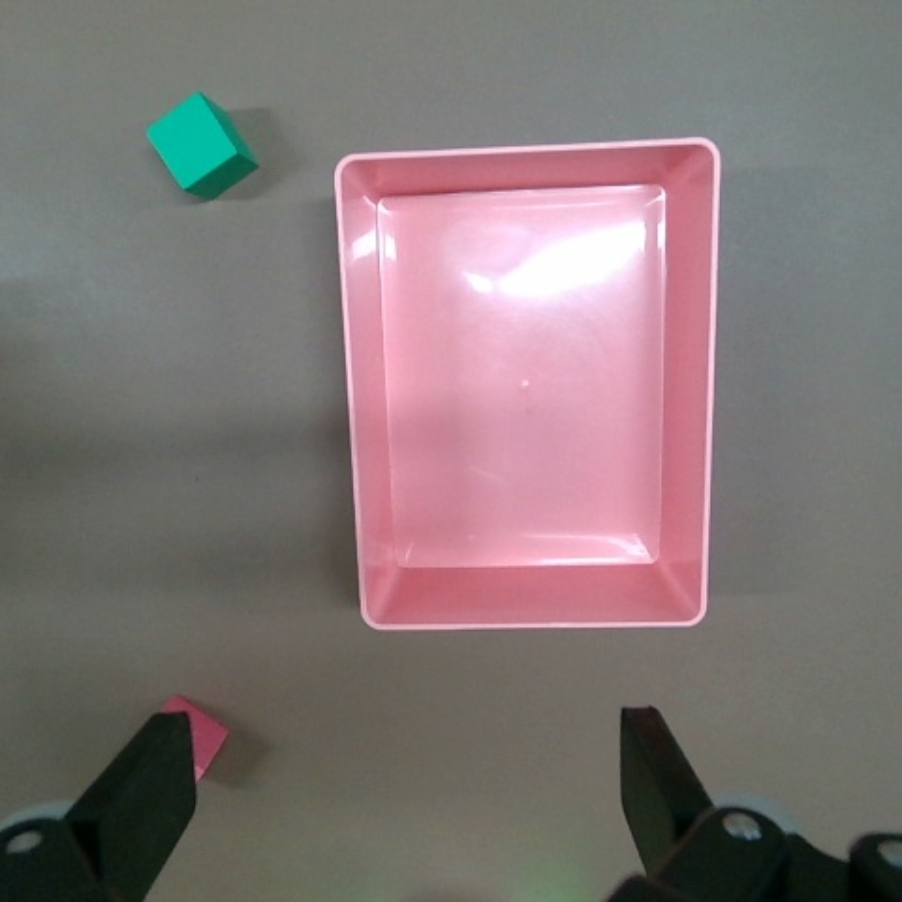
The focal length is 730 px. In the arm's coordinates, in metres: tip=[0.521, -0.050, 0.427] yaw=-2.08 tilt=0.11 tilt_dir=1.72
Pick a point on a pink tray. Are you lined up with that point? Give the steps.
Pink tray: at (528, 286)
Going straight down, the gripper lands at: (481, 430)
Error right in the image ≈ 0.037 m
Error up in the image ≈ 0.114 m
Image right, in the arm's axes = (cos(yaw), sin(yaw)) = (cos(-2.08), sin(-2.08)) = (-0.487, -0.873)
Image up, in the arm's axes = (-sin(yaw), cos(yaw)) = (0.873, -0.487)
Move = error right × image right + error up × image up = 0.037 × (-0.487, -0.873) + 0.114 × (0.873, -0.487) = (0.082, -0.088) m
Goal = tip + move = (0.521, -0.050) + (0.082, -0.088) = (0.603, -0.138) m
Distance to move = √(0.082² + (-0.088)²) = 0.120 m
Lined up (within 0.02 m)? 0.120 ≥ 0.02, so no
